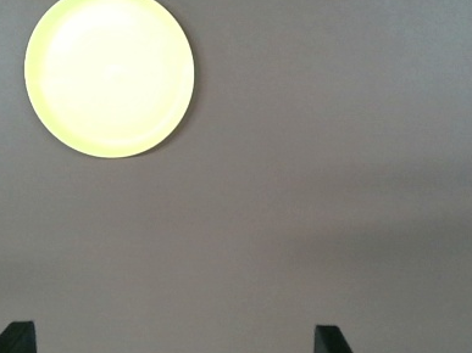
Query: Where in the image do you see a yellow plate, and how far from the camera (in centimetres)?
Result: (109, 72), 53.1 cm
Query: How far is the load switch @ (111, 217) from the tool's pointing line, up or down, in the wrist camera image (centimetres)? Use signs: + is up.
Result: Not in frame
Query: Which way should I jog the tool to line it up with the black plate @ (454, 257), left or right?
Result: No black plate in view
